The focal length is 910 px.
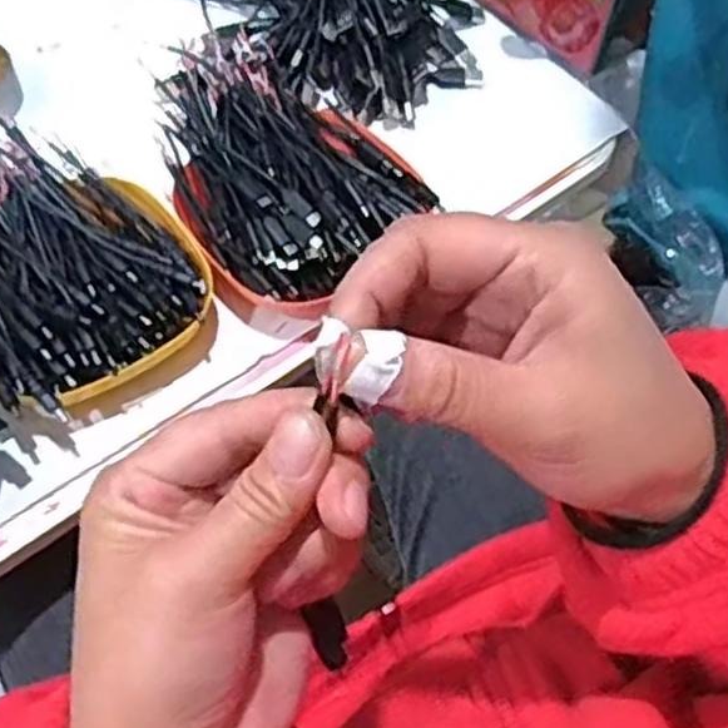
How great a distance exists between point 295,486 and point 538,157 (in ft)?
1.381

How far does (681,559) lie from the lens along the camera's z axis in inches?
10.52

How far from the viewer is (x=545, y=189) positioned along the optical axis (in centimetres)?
59.5

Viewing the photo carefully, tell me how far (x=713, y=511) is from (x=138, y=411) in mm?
329

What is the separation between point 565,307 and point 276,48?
1.465ft

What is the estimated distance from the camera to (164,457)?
26.1 cm

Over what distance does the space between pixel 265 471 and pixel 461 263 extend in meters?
0.078

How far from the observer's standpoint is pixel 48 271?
501 millimetres

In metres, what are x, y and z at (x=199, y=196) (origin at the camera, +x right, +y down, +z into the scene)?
(-0.094, -0.096, 0.536)

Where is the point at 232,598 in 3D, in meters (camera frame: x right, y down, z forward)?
(-0.035, 0.062, 0.241)

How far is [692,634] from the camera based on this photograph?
279 millimetres

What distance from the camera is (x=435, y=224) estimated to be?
24.6 cm

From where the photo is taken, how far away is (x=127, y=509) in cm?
25.8

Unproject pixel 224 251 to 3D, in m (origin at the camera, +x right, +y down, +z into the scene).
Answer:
(-0.078, -0.063, 0.523)

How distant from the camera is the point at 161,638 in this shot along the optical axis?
0.764 ft

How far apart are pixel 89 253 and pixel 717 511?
14.44 inches

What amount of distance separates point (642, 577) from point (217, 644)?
5.19 inches

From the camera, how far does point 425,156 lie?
2.018 ft
